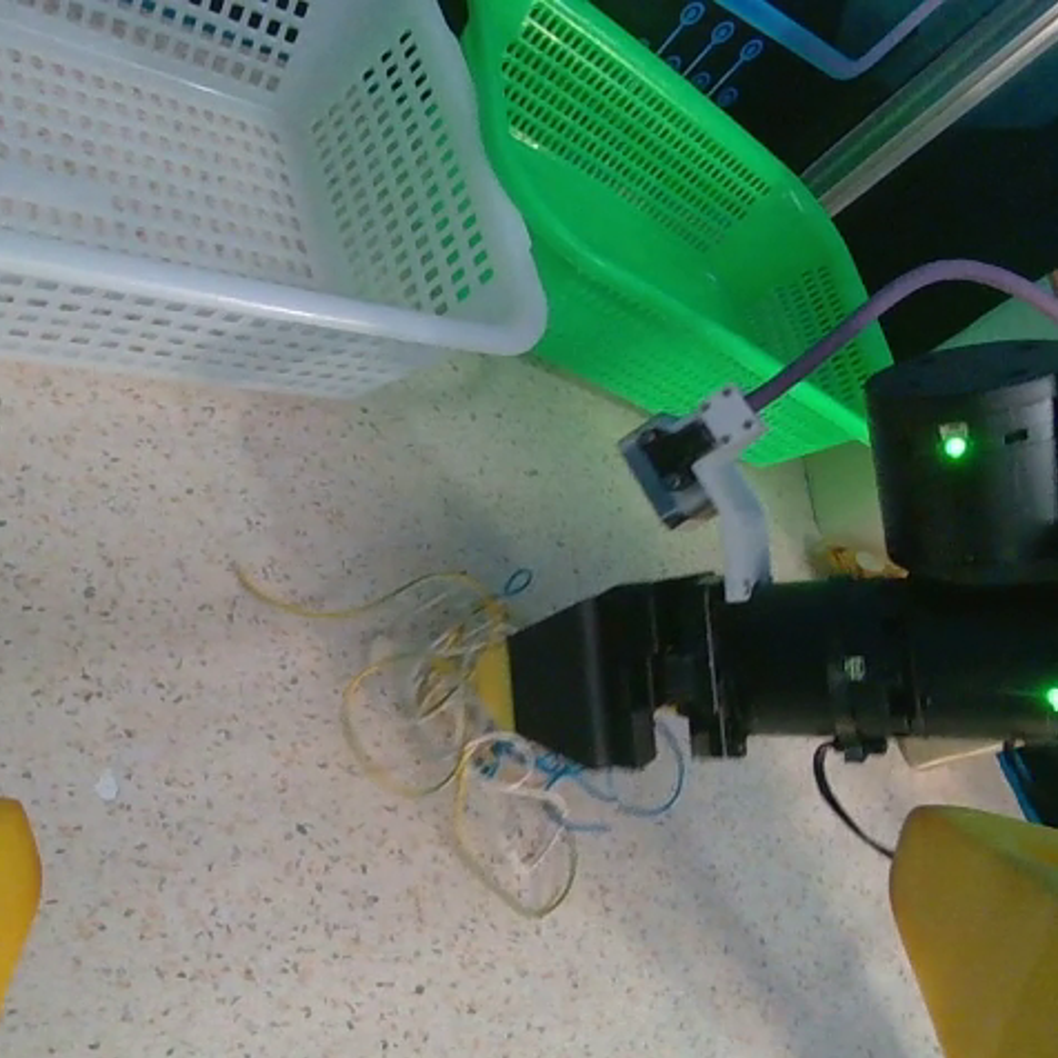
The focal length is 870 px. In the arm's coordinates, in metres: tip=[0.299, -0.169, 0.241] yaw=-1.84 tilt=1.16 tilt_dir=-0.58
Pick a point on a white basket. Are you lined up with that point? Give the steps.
White basket: at (223, 190)
Going straight down, the gripper lands at: (10, 998)
Gap right in the picture ≈ -0.002 m
Gap up in the picture ≈ 0.364 m
Picture right, in the arm's axes = (cos(yaw), sin(yaw)) = (cos(-1.84), sin(-1.84)) = (-0.266, -0.964)
Picture up, in the arm's axes = (-sin(yaw), cos(yaw)) = (0.964, -0.266)
Move = gap right × picture right + gap up × picture up = -0.002 × (-0.266, -0.964) + 0.364 × (0.964, -0.266) = (0.351, -0.095) m
New position = tip + move = (0.299, -0.169) + (0.351, -0.095) = (0.650, -0.264) m
Length of the move = √(0.351² + (-0.095)²) = 0.364 m
Lined up (within 0.02 m)? 0.364 ≥ 0.02, so no
